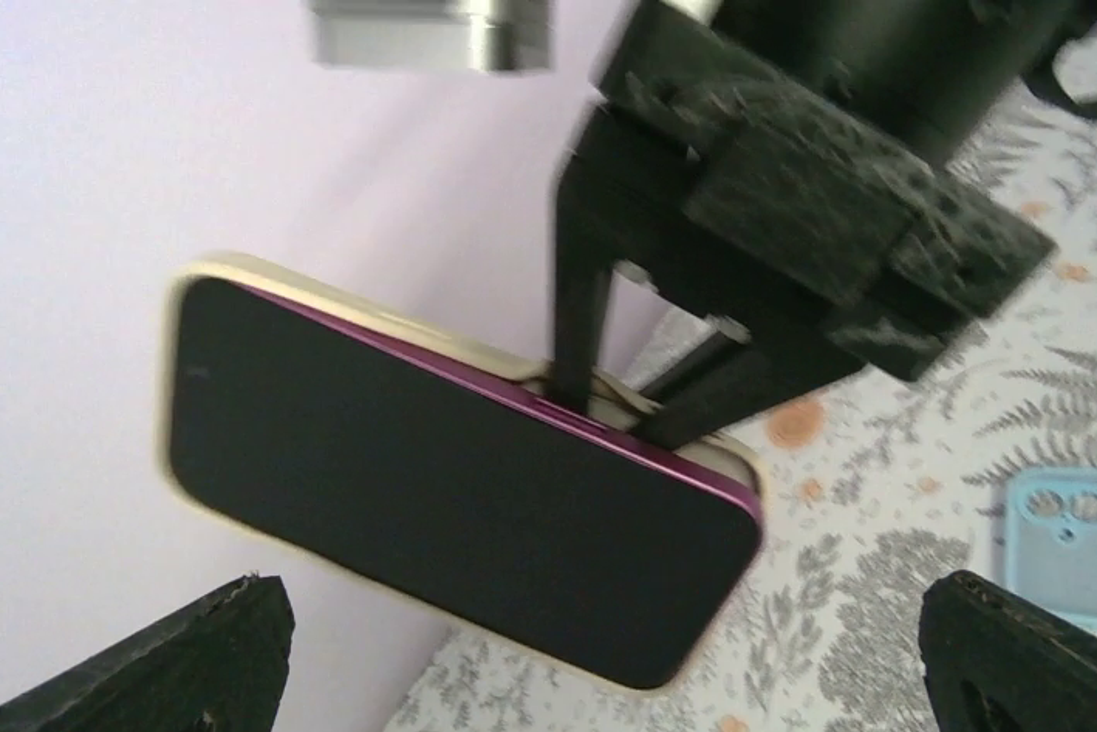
Q1. If you measured the phone at (367, 437) with a tape, what would you get along its longest side (millimetres)? Just the number.
A1. 145

Q2. Could you estimate how far the phone at (367, 437) is from the camera (millimetres)? Just the number.
A2. 157

